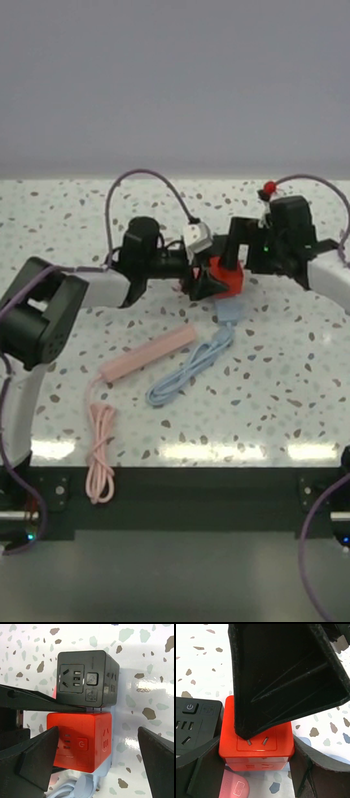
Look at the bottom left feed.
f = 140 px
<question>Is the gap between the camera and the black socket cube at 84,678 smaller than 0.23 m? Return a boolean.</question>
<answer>True</answer>
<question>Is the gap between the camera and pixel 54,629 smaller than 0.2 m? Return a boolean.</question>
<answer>False</answer>
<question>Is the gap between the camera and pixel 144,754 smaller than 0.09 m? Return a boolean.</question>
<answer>False</answer>
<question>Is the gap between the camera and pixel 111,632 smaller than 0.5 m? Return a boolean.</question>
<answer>True</answer>
